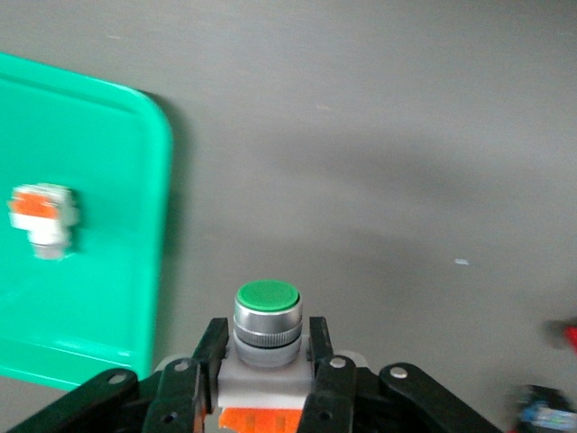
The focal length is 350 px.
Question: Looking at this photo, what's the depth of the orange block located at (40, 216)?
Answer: 29.4 centimetres.

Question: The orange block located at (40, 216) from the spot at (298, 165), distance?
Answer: Around 22.3 centimetres, point to point.

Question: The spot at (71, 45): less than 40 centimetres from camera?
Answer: Yep.

